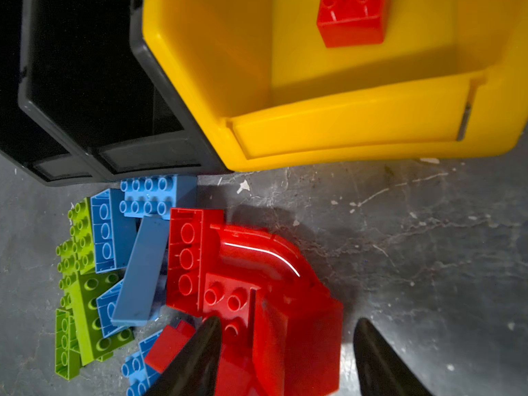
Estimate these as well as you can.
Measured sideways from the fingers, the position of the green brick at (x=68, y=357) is 228 millimetres left.
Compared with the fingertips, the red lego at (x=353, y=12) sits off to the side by 33 millimetres right.
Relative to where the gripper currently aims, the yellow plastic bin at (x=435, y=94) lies 49 millimetres right and 82 millimetres up.
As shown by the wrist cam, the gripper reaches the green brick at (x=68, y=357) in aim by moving down.
